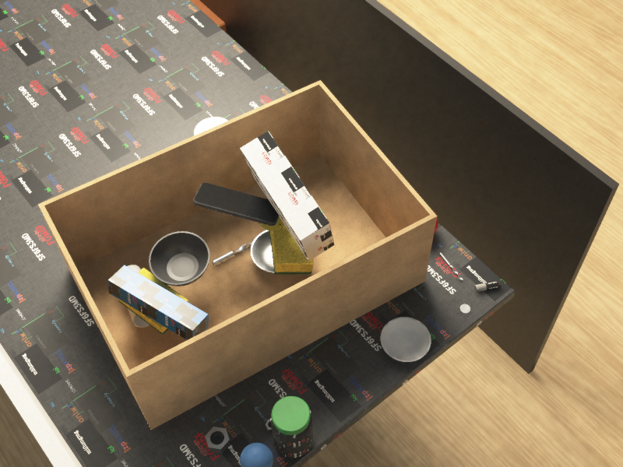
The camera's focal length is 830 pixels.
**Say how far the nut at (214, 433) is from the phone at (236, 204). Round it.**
The distance is about 0.4 m.

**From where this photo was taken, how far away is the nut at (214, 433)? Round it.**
Somewhere near 1.5 m.

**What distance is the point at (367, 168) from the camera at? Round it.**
Approximately 1.6 m.

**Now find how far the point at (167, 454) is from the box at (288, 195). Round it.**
Estimated: 0.5 m.

